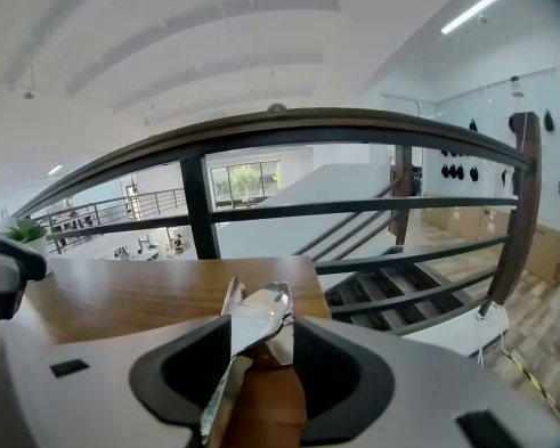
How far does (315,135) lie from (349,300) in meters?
1.993

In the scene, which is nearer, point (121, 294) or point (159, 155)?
point (121, 294)

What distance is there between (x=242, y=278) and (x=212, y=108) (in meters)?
5.825

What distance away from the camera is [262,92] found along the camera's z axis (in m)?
4.167

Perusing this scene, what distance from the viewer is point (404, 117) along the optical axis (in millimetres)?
360

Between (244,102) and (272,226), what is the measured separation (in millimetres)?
4531

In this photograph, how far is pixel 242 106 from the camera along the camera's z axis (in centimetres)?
464.8

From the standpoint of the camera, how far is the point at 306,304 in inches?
7.10

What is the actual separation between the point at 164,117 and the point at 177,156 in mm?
5813

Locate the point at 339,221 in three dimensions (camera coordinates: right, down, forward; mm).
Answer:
(696, -30, 1983)

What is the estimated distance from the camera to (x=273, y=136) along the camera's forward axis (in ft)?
1.237

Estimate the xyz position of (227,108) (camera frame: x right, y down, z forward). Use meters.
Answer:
(-1.532, -3.575, 4.590)

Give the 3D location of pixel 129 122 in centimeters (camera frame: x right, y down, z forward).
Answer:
(-443.0, -317.4, 361.9)

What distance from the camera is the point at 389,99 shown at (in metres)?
2.593

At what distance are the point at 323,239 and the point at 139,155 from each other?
189.1 cm

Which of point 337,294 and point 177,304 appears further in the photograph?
point 337,294

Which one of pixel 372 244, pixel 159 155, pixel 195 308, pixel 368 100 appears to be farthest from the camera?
pixel 368 100

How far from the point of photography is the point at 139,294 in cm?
19.9

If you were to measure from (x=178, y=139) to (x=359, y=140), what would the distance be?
1.476 ft

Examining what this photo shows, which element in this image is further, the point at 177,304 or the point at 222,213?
the point at 222,213

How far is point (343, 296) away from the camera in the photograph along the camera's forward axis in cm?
192.3

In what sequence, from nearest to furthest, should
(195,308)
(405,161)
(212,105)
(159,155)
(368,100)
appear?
(195,308)
(159,155)
(405,161)
(368,100)
(212,105)

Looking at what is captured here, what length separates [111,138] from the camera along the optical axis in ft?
10.995
